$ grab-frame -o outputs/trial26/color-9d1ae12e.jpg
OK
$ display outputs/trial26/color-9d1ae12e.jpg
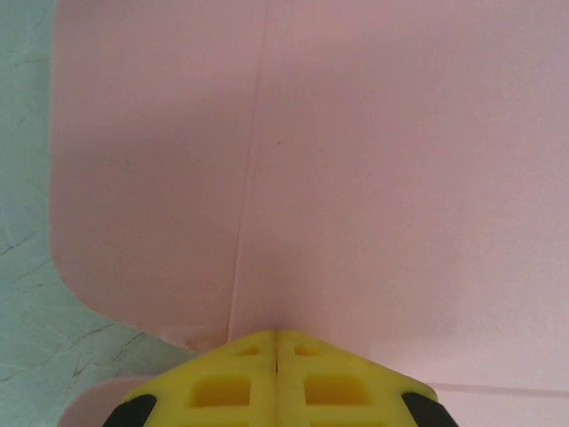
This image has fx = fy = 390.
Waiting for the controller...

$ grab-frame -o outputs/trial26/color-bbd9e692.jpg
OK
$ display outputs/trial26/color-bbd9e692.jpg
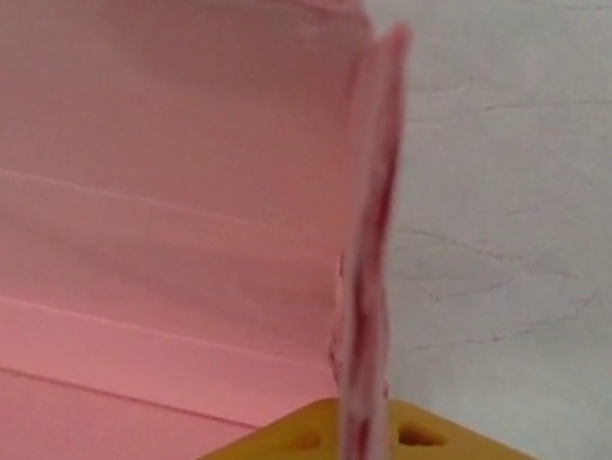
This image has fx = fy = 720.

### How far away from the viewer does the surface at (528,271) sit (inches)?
8.1 inches.

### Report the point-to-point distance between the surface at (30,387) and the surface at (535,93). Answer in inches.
6.9 inches.

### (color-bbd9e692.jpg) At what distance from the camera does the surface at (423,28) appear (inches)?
9.2 inches.

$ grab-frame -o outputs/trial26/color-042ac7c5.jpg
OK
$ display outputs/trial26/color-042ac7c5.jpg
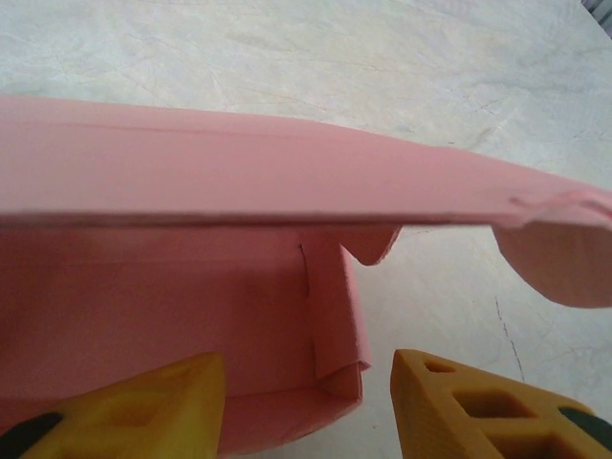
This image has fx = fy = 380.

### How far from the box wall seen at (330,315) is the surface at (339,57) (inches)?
8.0 inches.

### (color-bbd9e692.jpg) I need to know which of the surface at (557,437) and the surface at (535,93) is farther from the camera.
The surface at (535,93).

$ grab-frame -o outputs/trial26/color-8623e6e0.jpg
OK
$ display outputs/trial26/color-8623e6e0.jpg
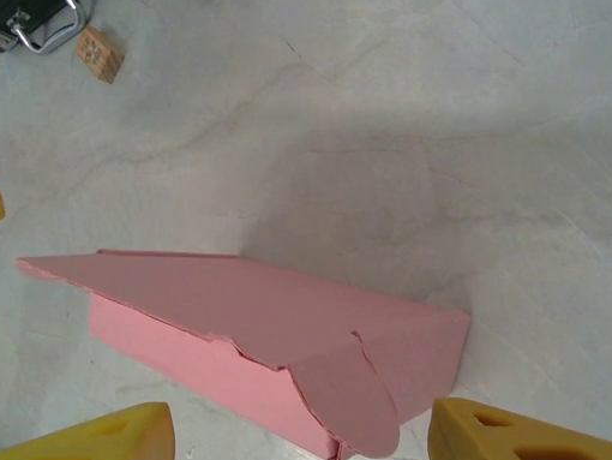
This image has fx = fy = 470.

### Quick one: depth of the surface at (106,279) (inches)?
7.1 inches.

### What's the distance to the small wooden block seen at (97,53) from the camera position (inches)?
16.8 inches.

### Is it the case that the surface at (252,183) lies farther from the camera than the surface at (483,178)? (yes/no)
Yes.

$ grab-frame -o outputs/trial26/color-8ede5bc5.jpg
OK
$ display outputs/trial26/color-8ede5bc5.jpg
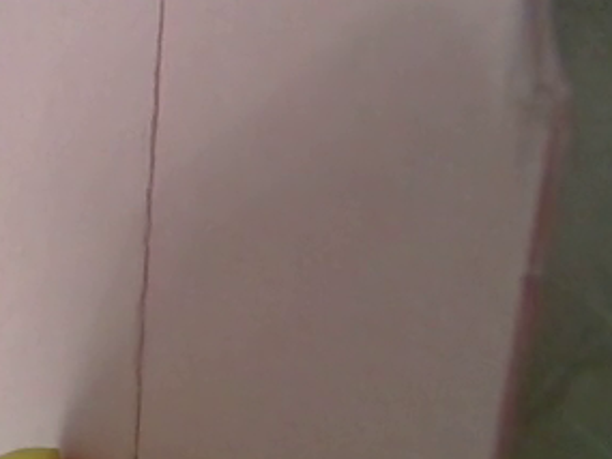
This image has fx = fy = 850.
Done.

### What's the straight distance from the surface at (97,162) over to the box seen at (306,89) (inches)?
1.1 inches.

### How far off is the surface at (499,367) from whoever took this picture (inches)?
2.0 inches.

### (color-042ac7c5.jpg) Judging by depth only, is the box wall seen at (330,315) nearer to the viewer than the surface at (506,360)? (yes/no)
Yes.

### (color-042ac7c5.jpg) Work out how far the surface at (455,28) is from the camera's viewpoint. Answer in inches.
13.3 inches.

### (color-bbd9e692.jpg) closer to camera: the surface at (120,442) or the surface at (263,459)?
The surface at (263,459).

